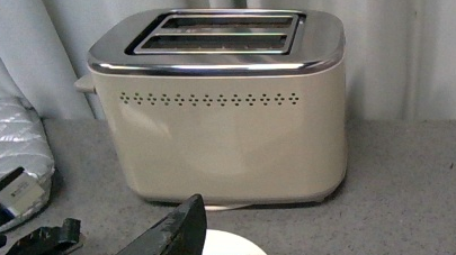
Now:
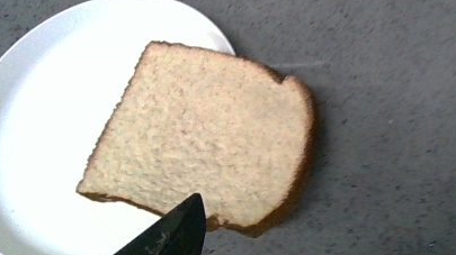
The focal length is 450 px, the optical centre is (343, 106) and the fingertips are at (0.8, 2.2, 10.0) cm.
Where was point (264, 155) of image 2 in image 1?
out of view
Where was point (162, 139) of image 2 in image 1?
out of view
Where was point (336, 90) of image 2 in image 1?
out of view
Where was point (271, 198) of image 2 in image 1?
out of view
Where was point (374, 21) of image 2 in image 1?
[372, 253]
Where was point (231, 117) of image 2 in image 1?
out of view
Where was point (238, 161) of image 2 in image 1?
out of view
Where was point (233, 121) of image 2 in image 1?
out of view
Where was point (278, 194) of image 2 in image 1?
out of view
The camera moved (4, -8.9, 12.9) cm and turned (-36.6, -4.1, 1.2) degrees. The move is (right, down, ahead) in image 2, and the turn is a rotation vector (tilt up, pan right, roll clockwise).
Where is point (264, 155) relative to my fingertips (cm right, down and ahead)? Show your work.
In image 1: out of view, so can't triangulate
Depth ≈ 24.6 cm
Right of the camera = (x - centre x) · depth / focal length = (264 - 343) · 24.6 / 450 = -4.3 cm
Down from the camera = (y - centre y) · depth / focal length = (155 - 106) · 24.6 / 450 = 2.7 cm
Offset = (right, down, depth) - fingertips = (-4.3, 2.7, 24.6) - (0.8, 2.2, 10.0) = (-5.1, 0.5, 14.6) cm
Between the fingers? no
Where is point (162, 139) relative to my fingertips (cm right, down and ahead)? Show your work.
In image 1: out of view, so can't triangulate
Depth ≈ 26.6 cm
Right of the camera = (x - centre x) · depth / focal length = (162 - 343) · 26.6 / 450 = -10.7 cm
Down from the camera = (y - centre y) · depth / focal length = (139 - 106) · 26.6 / 450 = 2.0 cm
Offset = (right, down, depth) - fingertips = (-10.7, 2.0, 26.6) - (0.8, 2.2, 10.0) = (-11.5, -0.2, 16.6) cm
Between the fingers? no
